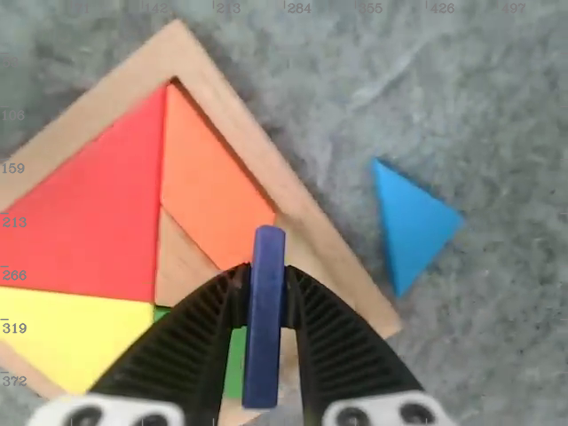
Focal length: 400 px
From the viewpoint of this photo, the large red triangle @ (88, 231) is 13.0cm away.
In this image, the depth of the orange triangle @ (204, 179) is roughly 12.8cm.
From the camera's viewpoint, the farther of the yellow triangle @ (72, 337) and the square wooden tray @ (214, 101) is the yellow triangle.
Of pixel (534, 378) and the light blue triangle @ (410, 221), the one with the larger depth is pixel (534, 378).
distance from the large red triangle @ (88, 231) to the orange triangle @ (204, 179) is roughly 4.1cm
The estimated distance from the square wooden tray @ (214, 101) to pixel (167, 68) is 1.6cm.
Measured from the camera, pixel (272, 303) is 11.6cm away.
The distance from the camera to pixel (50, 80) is 12.2cm.
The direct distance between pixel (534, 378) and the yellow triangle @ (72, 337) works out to 18.2cm.
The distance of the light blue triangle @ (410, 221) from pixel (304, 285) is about 4.2cm.
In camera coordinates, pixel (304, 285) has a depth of 11.8cm.
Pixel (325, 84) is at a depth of 12.4cm.
